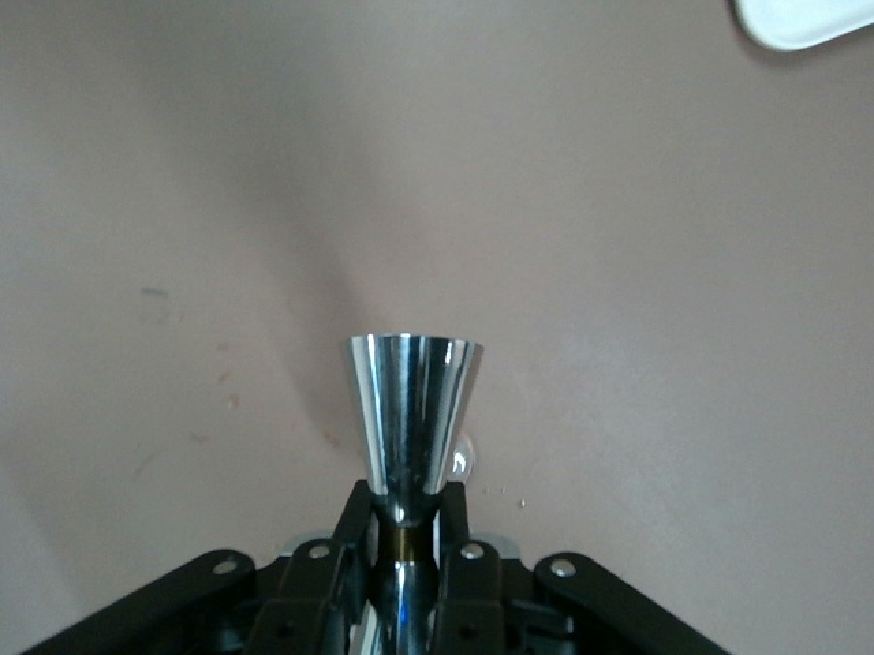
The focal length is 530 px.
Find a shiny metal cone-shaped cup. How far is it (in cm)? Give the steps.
Pixel: (411, 378)
Endpoints: (413, 335), (413, 526)
Apparent span = 526 - 335 = 191 px
Physical span ≈ 4.9 cm
Depth = focal length · physical span / apparent span = 530 · 4.9 / 191 = 13.6 cm
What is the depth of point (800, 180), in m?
0.339
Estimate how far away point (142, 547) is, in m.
0.414
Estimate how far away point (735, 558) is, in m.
0.392
